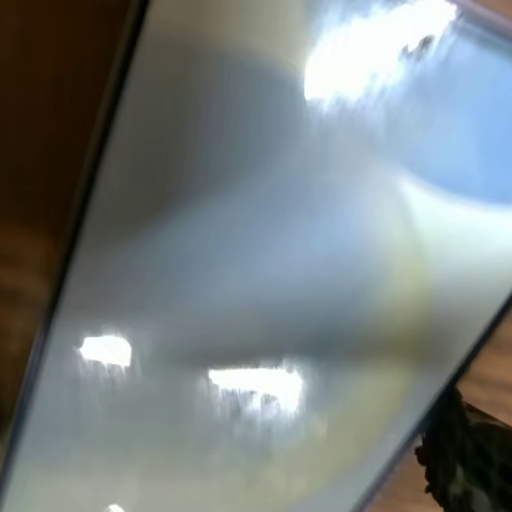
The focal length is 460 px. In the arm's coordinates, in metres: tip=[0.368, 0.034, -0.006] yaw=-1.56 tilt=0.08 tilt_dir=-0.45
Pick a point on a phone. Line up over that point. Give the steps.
Phone: pixel (359, 154)
Where the gripper would land: (211, 420)
Gap right in the picture ≈ 0.025 m
Gap up in the picture ≈ 0.054 m
Picture right, in the arm's axes = (cos(yaw), sin(yaw)) = (cos(-1.56), sin(-1.56)) = (0.011, -1.000)
Picture up, in the arm's axes = (-sin(yaw), cos(yaw)) = (1.000, 0.011)
Move = gap right · picture right + gap up · picture up = 0.025 · (0.011, -1.000) + 0.054 · (1.000, 0.011) = (0.054, -0.024) m
Goal = tip + move = (0.368, 0.034) + (0.054, -0.024) = (0.422, 0.010) m
Length of the move = √(0.054² + (-0.024)²) = 0.059 m
Lined up before the move (within 0.02 m)? 0.059 ≥ 0.02, so no
